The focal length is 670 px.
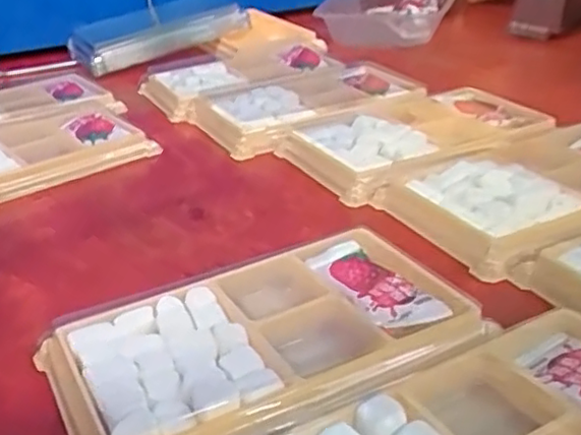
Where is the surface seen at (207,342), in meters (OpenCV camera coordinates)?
(-0.027, 0.040, 0.217)

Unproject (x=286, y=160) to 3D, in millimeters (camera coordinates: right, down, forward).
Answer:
(-2, -32, 373)

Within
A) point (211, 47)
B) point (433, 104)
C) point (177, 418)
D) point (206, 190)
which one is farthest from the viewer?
point (211, 47)

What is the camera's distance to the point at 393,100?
0.417 meters

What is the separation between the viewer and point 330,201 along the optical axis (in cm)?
33.1

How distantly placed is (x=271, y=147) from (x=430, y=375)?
0.655ft

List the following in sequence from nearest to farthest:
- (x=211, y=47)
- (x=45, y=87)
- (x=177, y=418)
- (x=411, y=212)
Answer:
1. (x=177, y=418)
2. (x=411, y=212)
3. (x=45, y=87)
4. (x=211, y=47)

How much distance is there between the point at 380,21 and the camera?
2.150 ft

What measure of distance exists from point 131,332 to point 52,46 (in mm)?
436

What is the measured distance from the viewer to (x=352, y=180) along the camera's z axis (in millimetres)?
330

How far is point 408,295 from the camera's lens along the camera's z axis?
233 mm

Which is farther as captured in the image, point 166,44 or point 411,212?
point 166,44

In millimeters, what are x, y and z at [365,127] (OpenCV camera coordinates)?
(42, -50, 379)

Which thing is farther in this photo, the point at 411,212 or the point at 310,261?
the point at 411,212

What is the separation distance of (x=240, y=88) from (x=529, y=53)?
27.7cm

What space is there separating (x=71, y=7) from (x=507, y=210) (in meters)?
0.446

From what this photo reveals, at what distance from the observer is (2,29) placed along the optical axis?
0.566 m

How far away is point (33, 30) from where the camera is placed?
1.882ft

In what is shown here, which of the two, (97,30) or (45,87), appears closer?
(45,87)

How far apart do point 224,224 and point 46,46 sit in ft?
1.176

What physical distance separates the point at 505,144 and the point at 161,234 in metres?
0.185

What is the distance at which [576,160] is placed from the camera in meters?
0.328

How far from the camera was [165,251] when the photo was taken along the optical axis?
0.299 m
